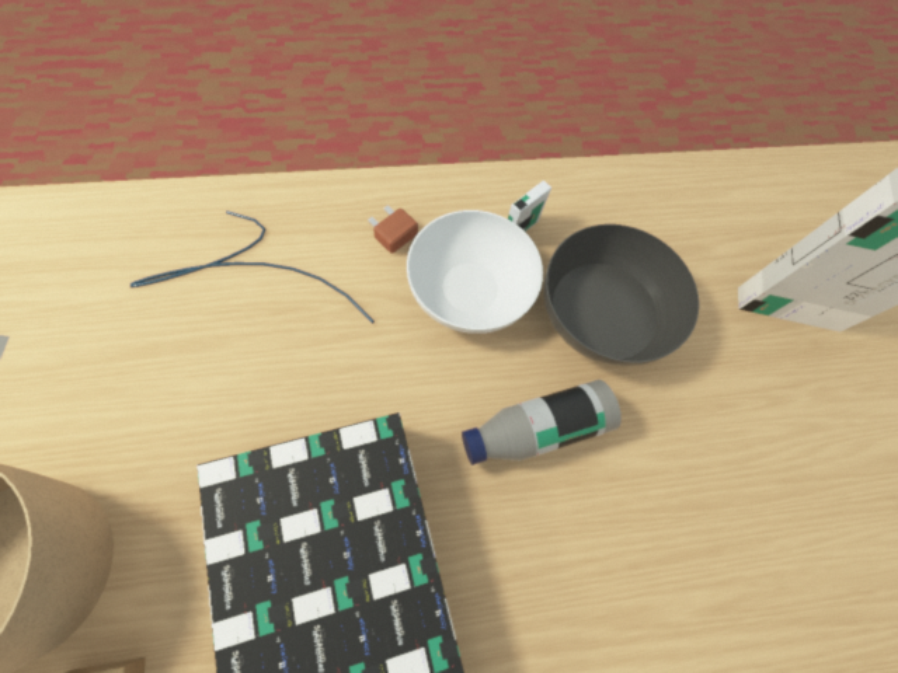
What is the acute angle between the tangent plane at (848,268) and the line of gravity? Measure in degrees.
0
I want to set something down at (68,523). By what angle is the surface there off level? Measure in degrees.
86
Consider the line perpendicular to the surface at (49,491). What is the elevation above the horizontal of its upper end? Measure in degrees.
4
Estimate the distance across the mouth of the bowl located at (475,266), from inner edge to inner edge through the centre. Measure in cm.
12.7
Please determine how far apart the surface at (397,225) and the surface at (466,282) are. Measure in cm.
9.3
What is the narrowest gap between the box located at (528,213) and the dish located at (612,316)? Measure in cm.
4.8
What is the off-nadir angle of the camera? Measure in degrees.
22
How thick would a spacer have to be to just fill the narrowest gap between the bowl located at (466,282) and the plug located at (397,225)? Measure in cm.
2.3
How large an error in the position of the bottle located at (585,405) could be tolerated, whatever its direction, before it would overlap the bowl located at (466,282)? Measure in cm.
7.0
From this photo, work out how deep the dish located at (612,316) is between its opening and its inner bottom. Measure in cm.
4.7
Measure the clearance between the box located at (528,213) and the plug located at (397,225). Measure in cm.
9.1
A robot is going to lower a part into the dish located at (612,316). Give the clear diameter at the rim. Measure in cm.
14.4
